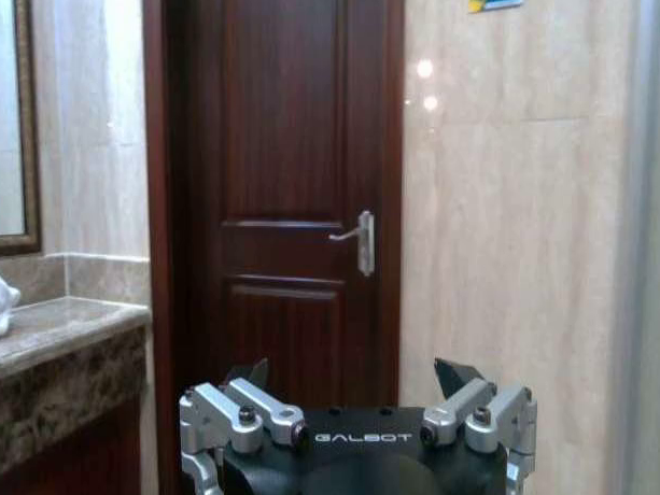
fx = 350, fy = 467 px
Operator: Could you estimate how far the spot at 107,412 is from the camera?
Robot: Somewhere near 108 cm.
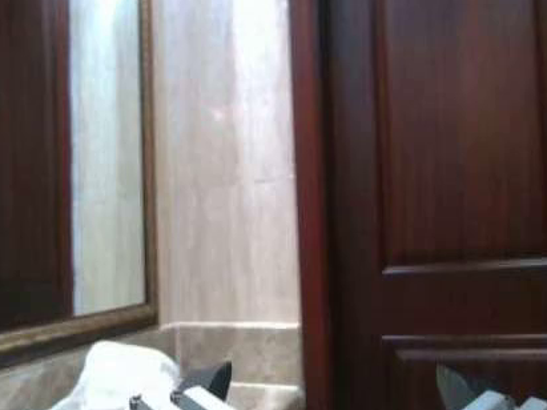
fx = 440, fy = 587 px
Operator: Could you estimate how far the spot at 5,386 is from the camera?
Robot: Somewhere near 78 cm.
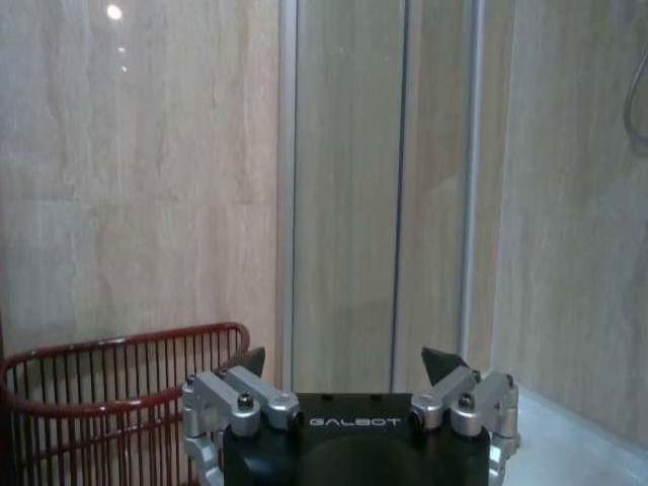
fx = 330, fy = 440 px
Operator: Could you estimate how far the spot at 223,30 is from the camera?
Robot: Somewhere near 68 cm.
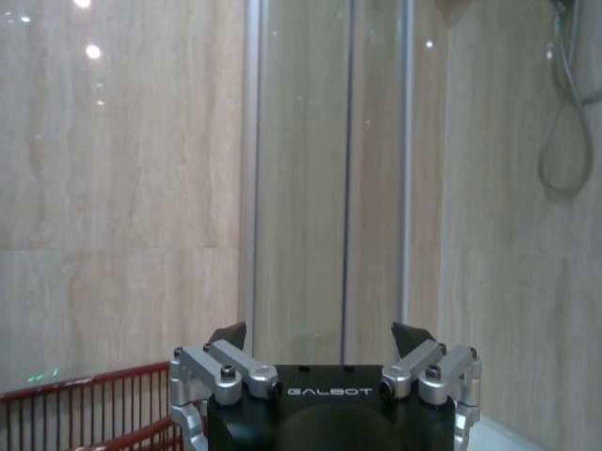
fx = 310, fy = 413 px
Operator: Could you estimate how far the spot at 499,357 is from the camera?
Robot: Somewhere near 100 cm.
